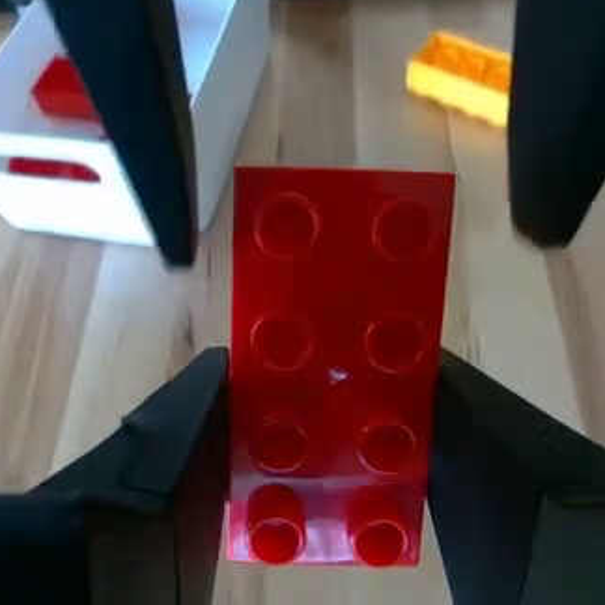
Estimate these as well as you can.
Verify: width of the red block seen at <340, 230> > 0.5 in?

Yes

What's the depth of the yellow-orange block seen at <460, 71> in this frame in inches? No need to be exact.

14

